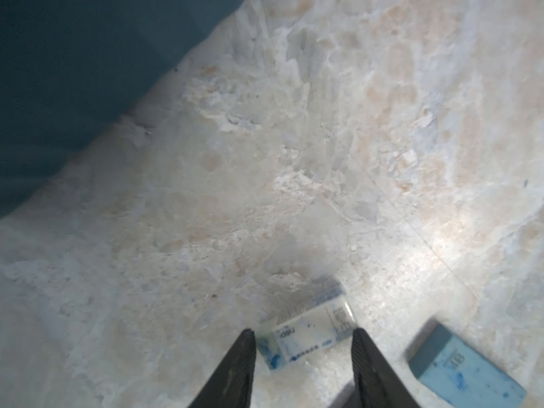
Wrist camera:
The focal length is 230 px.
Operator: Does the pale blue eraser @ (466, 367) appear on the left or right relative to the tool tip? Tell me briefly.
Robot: For alignment with the pale blue eraser @ (466, 367), the direction of travel is right.
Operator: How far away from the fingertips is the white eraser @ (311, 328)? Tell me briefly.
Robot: The distance separating the white eraser @ (311, 328) from the fingertips is 0.2in.
